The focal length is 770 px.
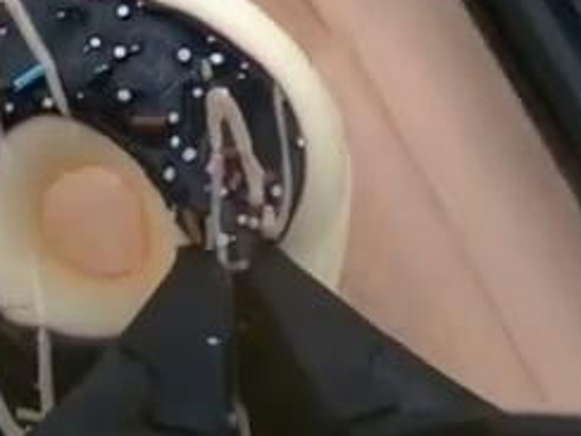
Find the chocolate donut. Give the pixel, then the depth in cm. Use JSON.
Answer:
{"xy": [77, 194], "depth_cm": 11.8}

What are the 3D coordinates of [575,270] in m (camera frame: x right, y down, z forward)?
(0.067, 0.012, 0.202)

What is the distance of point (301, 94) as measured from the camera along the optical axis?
0.384 feet

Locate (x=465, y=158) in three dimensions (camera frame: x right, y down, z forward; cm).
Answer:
(4.2, -1.5, 20.1)

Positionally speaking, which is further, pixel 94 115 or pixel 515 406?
pixel 515 406

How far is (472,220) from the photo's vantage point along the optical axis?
7.83 inches

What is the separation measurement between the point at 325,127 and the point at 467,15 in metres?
0.105

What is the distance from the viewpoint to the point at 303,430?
7.3cm

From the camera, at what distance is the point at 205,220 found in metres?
0.111

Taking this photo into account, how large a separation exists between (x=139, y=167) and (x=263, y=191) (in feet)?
0.060

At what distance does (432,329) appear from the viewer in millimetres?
192

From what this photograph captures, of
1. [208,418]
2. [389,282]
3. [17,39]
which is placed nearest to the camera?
[208,418]

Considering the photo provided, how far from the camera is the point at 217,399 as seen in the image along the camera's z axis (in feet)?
0.217

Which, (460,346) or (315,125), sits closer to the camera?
(315,125)

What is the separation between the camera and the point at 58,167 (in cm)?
11.4

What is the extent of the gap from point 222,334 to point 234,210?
0.114ft

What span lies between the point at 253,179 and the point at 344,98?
0.090 metres

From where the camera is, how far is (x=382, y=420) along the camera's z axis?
0.065 metres
